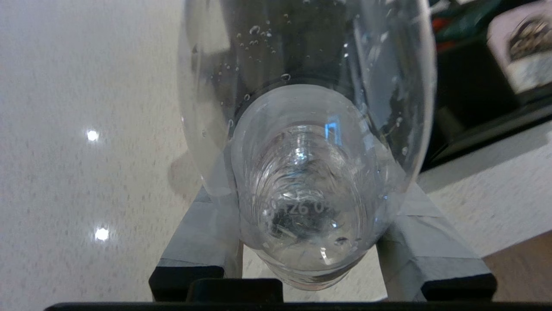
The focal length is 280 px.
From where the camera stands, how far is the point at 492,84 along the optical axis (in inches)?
10.29

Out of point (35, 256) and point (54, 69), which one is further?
point (54, 69)

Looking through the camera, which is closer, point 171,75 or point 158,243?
point 158,243

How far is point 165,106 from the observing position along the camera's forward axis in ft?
1.149

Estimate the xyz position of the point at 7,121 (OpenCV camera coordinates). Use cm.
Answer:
(-34.3, -4.9, 35.1)

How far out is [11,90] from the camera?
1.220ft

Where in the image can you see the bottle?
[302,173]

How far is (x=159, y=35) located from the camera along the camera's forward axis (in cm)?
40.2

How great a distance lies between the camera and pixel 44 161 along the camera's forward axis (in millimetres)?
325

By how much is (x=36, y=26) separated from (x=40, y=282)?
385 millimetres

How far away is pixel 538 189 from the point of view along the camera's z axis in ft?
0.938

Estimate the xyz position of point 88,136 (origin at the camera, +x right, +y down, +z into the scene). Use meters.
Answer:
(-0.229, -0.028, 0.337)

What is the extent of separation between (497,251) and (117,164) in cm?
41.1

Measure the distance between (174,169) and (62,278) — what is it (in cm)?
15.0

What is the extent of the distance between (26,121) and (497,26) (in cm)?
55.6

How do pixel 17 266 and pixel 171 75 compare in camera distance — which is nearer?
pixel 17 266

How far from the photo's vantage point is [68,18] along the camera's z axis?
1.400 ft

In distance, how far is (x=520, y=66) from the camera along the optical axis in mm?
283
